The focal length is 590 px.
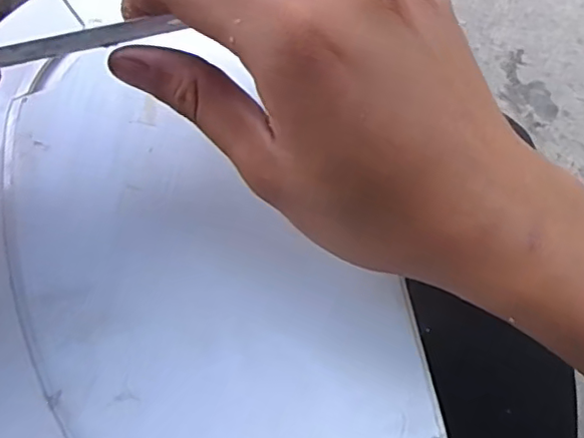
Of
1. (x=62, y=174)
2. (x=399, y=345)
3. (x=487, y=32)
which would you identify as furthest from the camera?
(x=487, y=32)

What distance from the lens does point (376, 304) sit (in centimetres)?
22.6

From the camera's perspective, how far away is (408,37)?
16.2 centimetres

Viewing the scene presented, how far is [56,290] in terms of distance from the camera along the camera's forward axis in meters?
0.238

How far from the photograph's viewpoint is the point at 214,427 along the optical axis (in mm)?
223

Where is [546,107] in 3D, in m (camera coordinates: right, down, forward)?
(0.471, -0.206, 1.034)

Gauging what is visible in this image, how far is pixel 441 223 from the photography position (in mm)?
172

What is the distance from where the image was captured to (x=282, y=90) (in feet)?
0.522

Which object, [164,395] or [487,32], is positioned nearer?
[164,395]

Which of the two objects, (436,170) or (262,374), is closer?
(436,170)

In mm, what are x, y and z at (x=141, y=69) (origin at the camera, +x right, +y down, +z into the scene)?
(-48, -49, 191)

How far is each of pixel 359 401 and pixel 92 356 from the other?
0.330ft

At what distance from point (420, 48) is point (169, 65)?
3.18 inches

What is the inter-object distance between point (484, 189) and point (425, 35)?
4.9 centimetres

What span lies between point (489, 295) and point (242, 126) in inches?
3.71

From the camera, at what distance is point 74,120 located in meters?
0.255

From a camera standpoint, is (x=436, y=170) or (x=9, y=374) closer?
(x=436, y=170)

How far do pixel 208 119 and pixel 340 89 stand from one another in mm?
53

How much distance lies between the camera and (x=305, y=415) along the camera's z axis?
22.1 centimetres

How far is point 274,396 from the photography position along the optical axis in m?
0.222

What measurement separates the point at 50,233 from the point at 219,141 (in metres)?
0.093

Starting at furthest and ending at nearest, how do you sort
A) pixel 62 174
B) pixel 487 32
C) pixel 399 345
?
pixel 487 32, pixel 62 174, pixel 399 345

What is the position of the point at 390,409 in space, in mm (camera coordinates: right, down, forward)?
(37, 68, 219)
